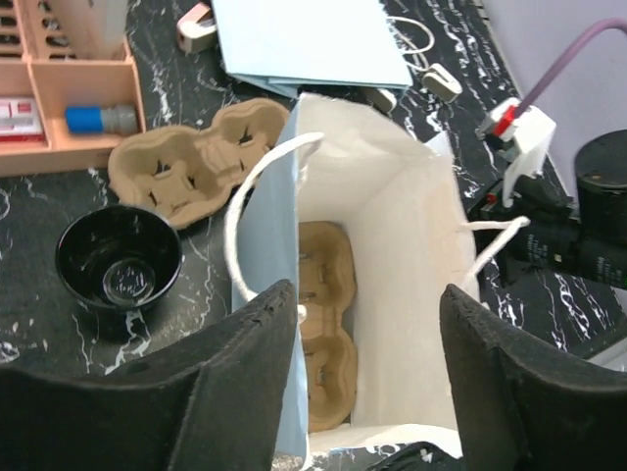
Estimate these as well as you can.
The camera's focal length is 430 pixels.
**Which side of the frame, left or right, would you cut away to lose the lidless cup while keeping the brown pulp carrier at x=326, y=294?**
Left.

**Would pushing the brown pulp carrier at x=326, y=294 to the right, as seen from the camera, move it toward the lidless cup?**
No.

**Is there more horizontal room between the spare carrier at x=196, y=162 and the right edge of the photo than between it and the left edge?**
Yes.

